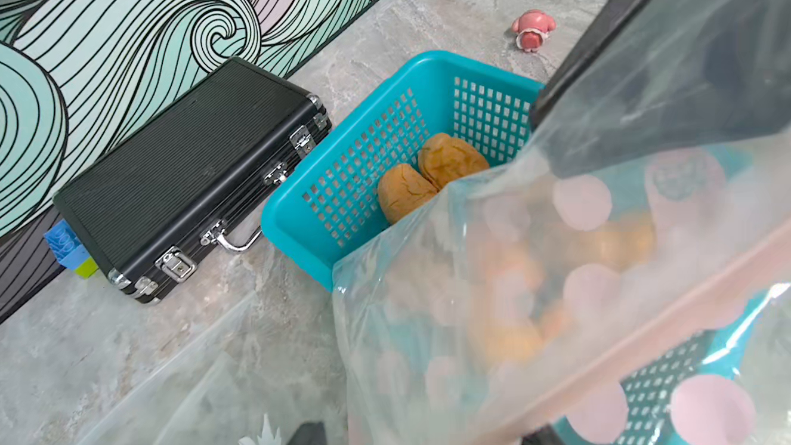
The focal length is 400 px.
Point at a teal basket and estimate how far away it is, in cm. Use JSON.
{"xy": [450, 95], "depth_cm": 46.2}
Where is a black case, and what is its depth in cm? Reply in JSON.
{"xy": [152, 204], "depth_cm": 45.4}
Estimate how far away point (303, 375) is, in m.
0.387
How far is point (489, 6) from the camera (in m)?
0.669
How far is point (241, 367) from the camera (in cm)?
40.3
